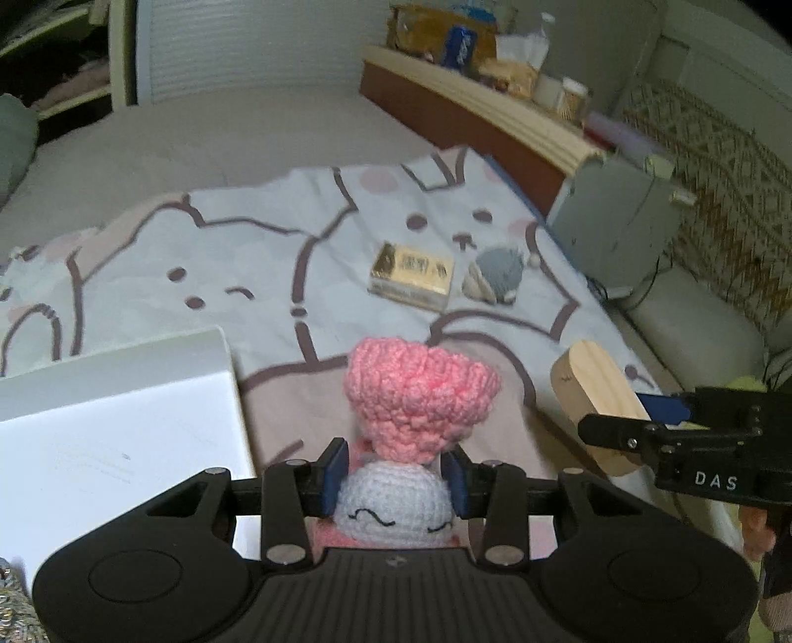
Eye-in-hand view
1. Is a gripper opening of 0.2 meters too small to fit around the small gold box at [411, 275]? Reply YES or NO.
NO
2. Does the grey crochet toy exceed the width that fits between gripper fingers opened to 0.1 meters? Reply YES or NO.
NO
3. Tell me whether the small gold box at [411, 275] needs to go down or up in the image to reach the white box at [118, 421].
down
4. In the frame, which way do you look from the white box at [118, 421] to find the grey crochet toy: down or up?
up
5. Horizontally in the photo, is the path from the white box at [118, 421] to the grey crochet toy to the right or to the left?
right
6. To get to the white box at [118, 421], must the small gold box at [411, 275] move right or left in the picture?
left
